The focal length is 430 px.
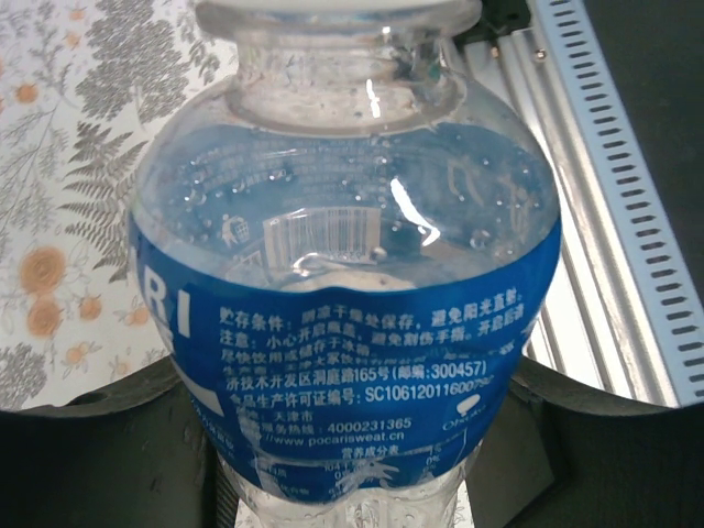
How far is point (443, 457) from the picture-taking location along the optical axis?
7.4cm

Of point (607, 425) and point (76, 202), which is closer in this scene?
point (607, 425)

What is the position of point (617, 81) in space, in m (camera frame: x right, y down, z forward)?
(0.230, -0.156, 0.363)

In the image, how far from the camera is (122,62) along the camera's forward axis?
0.40 m

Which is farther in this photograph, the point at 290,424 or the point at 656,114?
the point at 656,114

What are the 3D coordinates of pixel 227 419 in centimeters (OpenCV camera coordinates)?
(-1.8, 2.3, 6.5)

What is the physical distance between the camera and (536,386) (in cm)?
8.2

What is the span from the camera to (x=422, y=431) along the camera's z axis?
0.216 feet

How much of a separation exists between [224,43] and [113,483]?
0.42 metres

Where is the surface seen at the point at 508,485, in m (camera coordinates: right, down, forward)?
(0.033, 0.046, 0.088)

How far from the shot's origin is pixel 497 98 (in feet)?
1.19

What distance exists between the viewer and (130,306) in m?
0.35

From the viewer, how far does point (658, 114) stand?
0.35 m

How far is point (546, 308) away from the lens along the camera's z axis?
32.4cm

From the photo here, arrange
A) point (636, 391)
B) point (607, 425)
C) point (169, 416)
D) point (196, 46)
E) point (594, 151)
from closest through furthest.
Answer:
point (607, 425), point (169, 416), point (636, 391), point (594, 151), point (196, 46)

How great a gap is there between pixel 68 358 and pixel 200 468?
31.6cm

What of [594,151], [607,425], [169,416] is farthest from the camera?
[594,151]

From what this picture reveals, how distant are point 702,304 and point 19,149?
58.3 cm

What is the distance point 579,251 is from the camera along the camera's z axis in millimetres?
333

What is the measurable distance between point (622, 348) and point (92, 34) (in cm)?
53.8

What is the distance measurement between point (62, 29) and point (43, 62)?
38 millimetres

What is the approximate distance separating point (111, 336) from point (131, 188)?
0.13 meters
